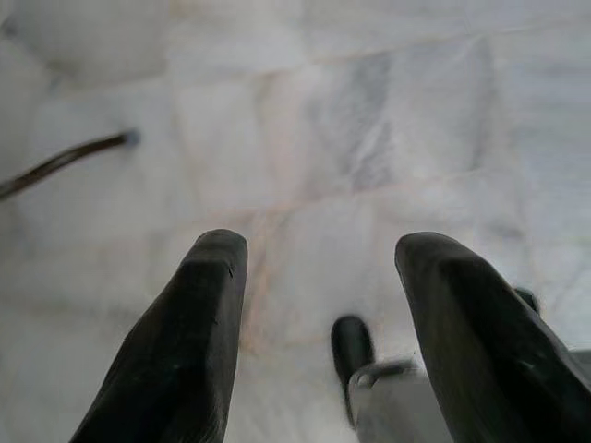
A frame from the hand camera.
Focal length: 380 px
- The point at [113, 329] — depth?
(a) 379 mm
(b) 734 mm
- (b)
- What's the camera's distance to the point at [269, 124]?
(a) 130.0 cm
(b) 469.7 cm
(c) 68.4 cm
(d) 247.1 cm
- (c)
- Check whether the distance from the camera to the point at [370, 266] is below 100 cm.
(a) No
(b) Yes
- (b)
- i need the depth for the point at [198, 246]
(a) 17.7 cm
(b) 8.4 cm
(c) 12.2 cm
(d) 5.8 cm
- (b)
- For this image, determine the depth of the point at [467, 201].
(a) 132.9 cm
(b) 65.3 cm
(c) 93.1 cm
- (b)
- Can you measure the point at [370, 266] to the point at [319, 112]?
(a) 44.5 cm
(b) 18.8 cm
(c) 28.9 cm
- (c)
